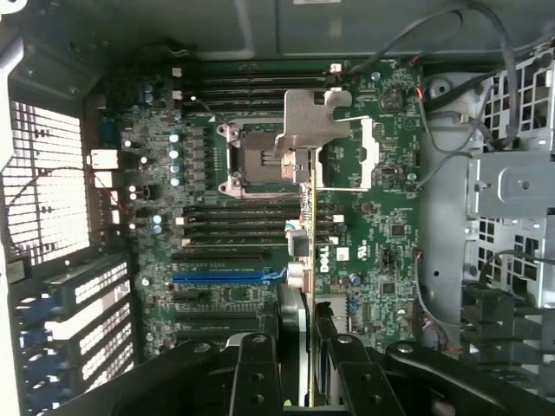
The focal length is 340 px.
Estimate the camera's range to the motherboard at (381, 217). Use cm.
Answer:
33.2 centimeters
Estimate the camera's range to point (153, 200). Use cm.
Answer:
33.5 centimeters
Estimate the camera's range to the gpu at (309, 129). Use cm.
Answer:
12.4 centimeters
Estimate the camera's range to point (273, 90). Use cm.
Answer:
32.0 centimeters
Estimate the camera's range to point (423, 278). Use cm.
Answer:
35.2 centimeters
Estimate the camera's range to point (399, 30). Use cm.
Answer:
26.2 centimeters
